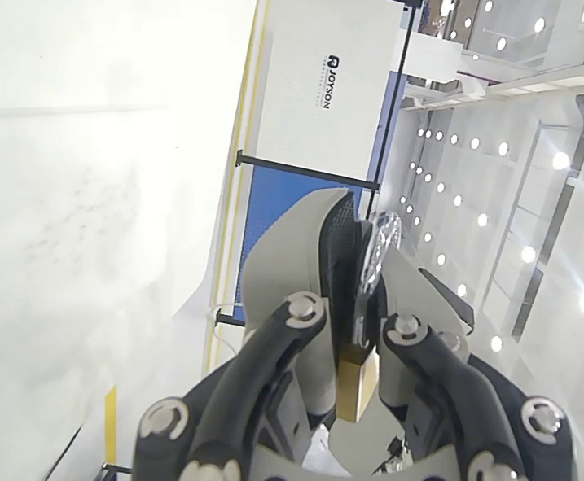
Which is at a greater distance from the camera, the spot at pixel (498, 106) or the spot at pixel (573, 225)?
1) the spot at pixel (498, 106)
2) the spot at pixel (573, 225)

1)

So how far away from us is the spot at pixel (521, 109) in this picture?
1) 9.44 metres
2) 3.91 metres
3) 6.07 metres

3)

Which is the more distant of the spot at pixel (156, 364) and the spot at pixel (257, 160)?
1) the spot at pixel (156, 364)
2) the spot at pixel (257, 160)

2)

Find the distance between the spot at pixel (369, 102) and the camera.
1) 2.94 metres
2) 5.62 metres

1)

From the camera, how far is the spot at pixel (489, 90)?
1) 14.00 metres
2) 6.38 metres

2)

Determine the distance from the spot at pixel (369, 102) to the spot at pixel (498, 106).
1) 10.52 metres
2) 4.97 metres

2)

